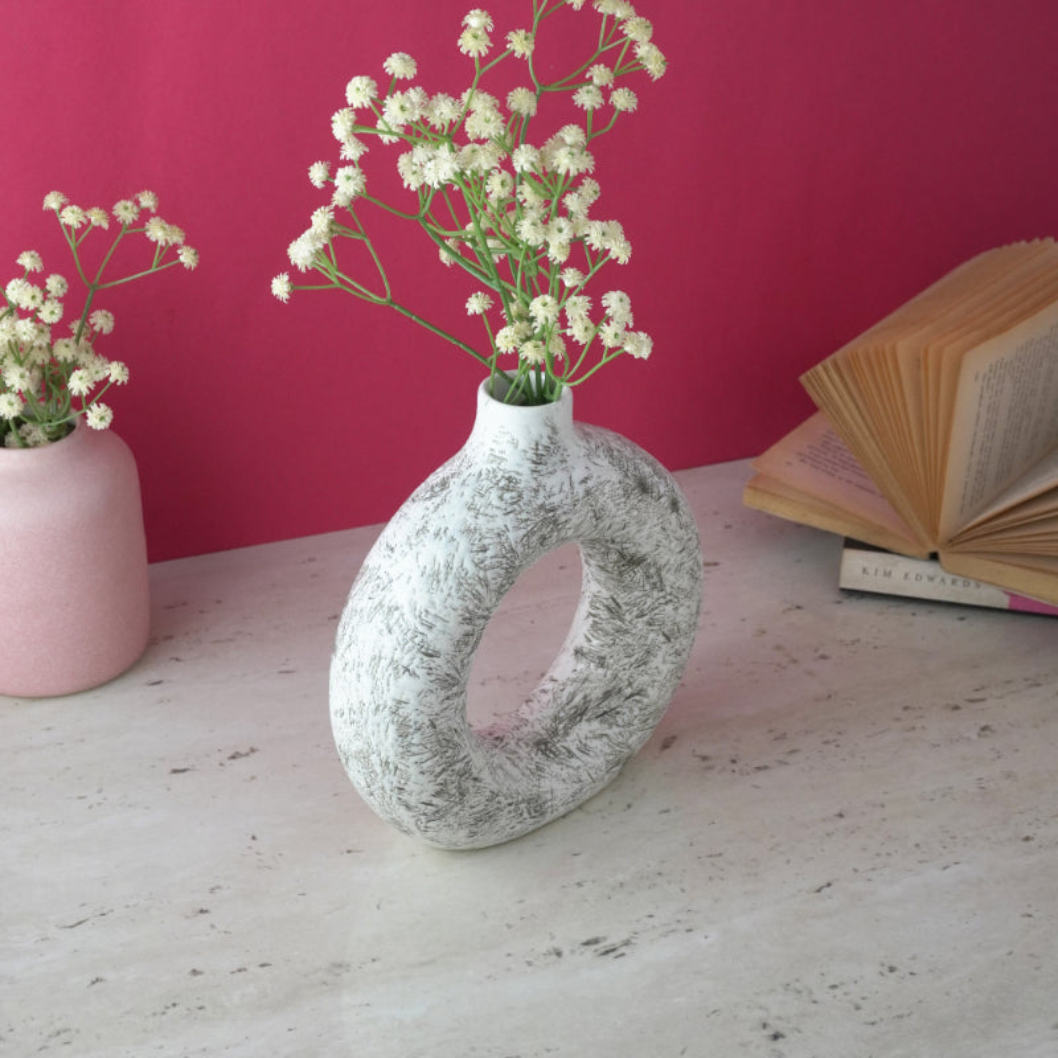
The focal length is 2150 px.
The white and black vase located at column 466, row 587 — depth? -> approximately 826 mm
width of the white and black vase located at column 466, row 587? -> approximately 177 mm
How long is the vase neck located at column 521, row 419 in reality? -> approximately 38 mm
